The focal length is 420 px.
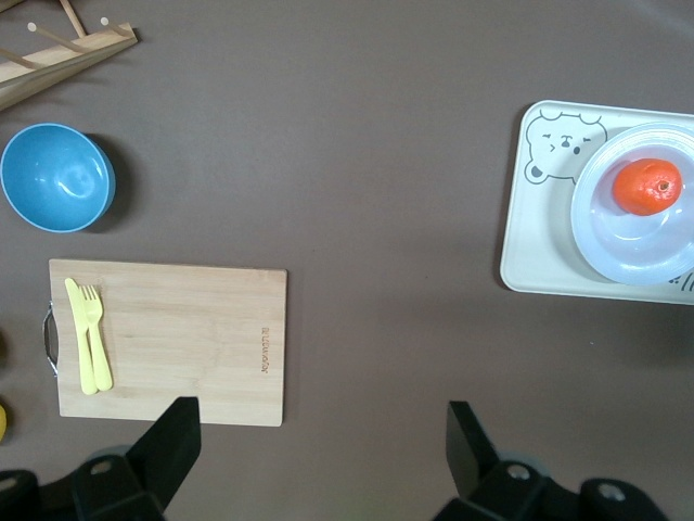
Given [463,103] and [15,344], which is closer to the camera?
[463,103]

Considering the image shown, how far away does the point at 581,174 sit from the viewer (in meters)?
0.563

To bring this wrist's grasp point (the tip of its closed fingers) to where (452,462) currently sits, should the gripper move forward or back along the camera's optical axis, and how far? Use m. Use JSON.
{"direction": "back", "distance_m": 0.022}

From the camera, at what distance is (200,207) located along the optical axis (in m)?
0.586

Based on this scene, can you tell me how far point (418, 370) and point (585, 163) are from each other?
383mm

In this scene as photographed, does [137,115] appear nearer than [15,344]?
Yes

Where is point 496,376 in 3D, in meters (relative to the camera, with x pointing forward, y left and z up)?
(0.640, -0.222, -0.169)

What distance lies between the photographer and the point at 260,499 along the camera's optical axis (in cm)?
66.5

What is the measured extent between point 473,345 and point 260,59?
503 millimetres

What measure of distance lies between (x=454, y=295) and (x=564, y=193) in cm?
21.2

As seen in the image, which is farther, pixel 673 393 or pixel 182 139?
pixel 673 393

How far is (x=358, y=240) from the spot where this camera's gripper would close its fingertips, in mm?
447

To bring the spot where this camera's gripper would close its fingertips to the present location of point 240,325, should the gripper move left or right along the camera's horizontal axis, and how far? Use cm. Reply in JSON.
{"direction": "left", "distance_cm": 14.8}

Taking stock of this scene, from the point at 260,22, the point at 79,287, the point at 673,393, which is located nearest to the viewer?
the point at 260,22

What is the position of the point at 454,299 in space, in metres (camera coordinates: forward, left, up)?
(0.618, -0.153, -0.050)

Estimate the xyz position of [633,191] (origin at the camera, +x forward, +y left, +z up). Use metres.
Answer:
(0.552, -0.376, 0.097)

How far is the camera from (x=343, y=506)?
0.671 meters

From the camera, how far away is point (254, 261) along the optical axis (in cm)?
60.0

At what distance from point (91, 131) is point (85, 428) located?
0.438 m

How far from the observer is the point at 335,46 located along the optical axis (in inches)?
21.83

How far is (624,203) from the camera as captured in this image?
57.1cm

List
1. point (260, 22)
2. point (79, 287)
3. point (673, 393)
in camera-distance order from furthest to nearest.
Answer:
1. point (673, 393)
2. point (79, 287)
3. point (260, 22)

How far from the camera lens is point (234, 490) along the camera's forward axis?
0.660 m

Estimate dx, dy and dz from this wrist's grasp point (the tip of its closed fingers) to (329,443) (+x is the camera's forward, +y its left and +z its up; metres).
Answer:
(0.487, 0.023, -0.215)

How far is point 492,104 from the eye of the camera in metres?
0.574

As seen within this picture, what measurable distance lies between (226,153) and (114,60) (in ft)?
0.610

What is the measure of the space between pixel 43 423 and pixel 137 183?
396 millimetres
